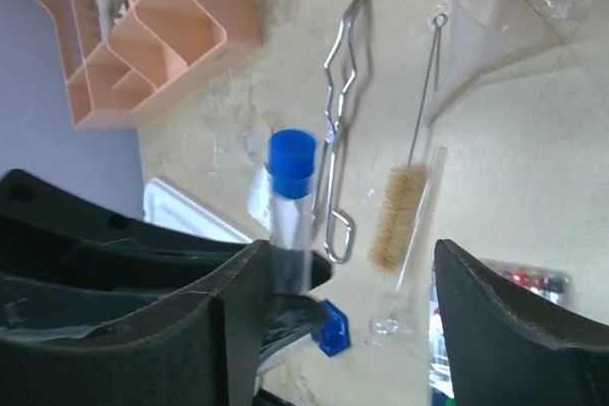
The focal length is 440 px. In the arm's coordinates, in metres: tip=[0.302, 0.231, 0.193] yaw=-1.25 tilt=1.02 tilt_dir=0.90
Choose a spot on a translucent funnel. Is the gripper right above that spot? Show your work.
Translucent funnel: pixel (495, 24)
Where the gripper would land: (353, 247)
Offset right in the picture ~ -0.032 m, ignoring height (the point only appears right of the landing spot because of the viewpoint)
Offset up in the picture ~ 0.118 m
Picture right, in the arm's axes = (cos(yaw), sin(yaw)) = (cos(-1.25), sin(-1.25)) = (0.315, -0.949)
Picture up, in the arm's axes = (-sin(yaw), cos(yaw)) = (0.949, 0.315)
Move = offset right * picture right + offset up * picture up = -0.032 * (0.315, -0.949) + 0.118 * (0.949, 0.315) = (0.102, 0.068) m
Target = tip + move = (0.302, 0.231) + (0.102, 0.068) = (0.404, 0.299) m
Length of the move = sqrt(0.102**2 + 0.068**2) = 0.123 m
Lined up (within 0.02 m)? 0.123 >= 0.02, so no
